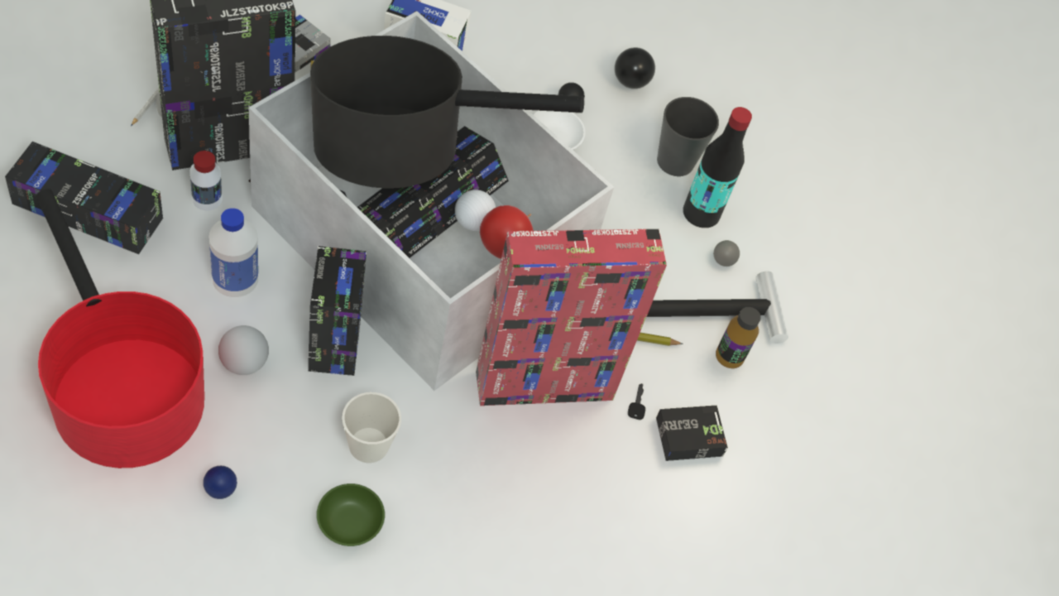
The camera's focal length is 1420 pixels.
Prompt: Depth estimate for the box @ (692, 433), please. Measure in feet.
Response: 6.4

Prompt: Looking at this photo, what's the depth of point (758, 474) (feet)?
Response: 6.4

Prompt: Give me the direct distance from the box @ (692, 433) to the ball @ (243, 350). Measure in feet.
Response: 2.0

Prompt: distance from camera to the cup @ (685, 134) (feet)?
Response: 7.3

Prompt: Compute the norm of the vector from point (262, 180) to point (832, 329). Measure in feet.
Response: 2.8

Prompt: Say the depth of the ball @ (243, 350). Measure in feet.
Response: 6.1

Prompt: Work out how far point (265, 288) is from the camera's viewpoint. Measure in feet.
Response: 6.6

